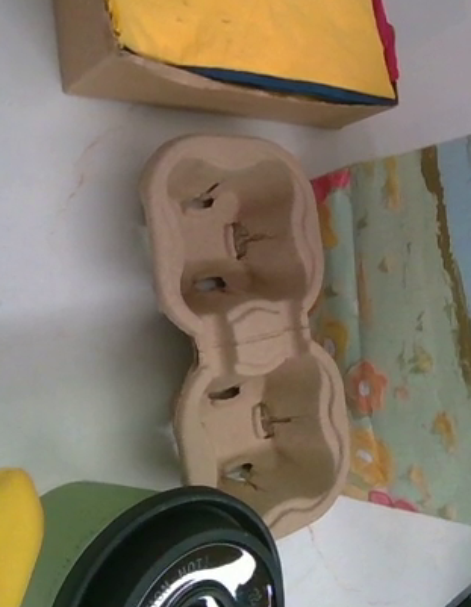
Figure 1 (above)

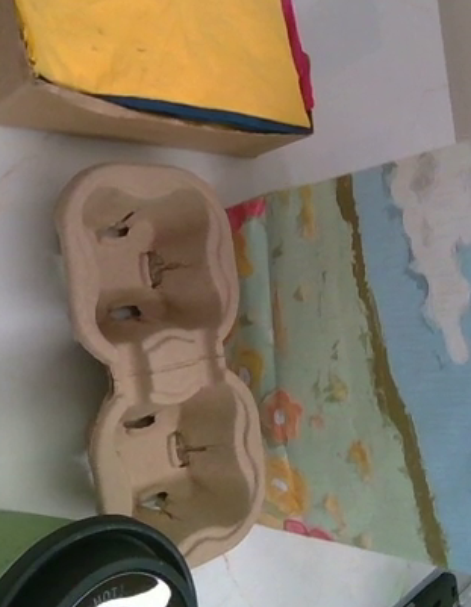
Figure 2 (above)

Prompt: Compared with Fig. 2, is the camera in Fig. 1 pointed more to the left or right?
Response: Left

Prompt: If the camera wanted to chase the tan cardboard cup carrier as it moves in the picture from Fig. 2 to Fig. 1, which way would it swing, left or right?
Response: Right

